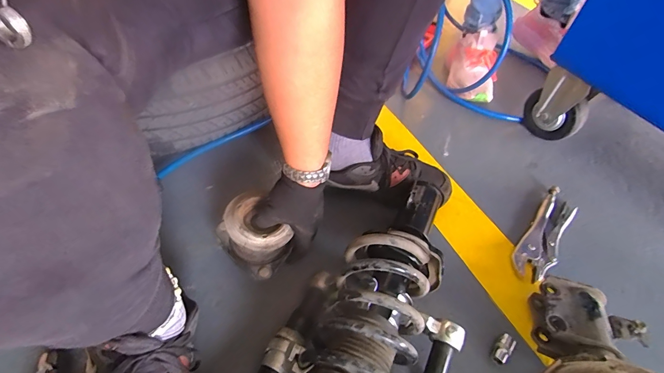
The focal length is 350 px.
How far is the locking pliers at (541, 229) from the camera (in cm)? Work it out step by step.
Edge pixels: (566, 201), (521, 276)
Actual span across the view ≈ 15.6 cm
Span in pixels = √((566 − 521)² + (276 − 201)²) = 87 px
Distance = focal length × actual span / span in pixels = 350 × 15.6 / 87 = 62.8 cm
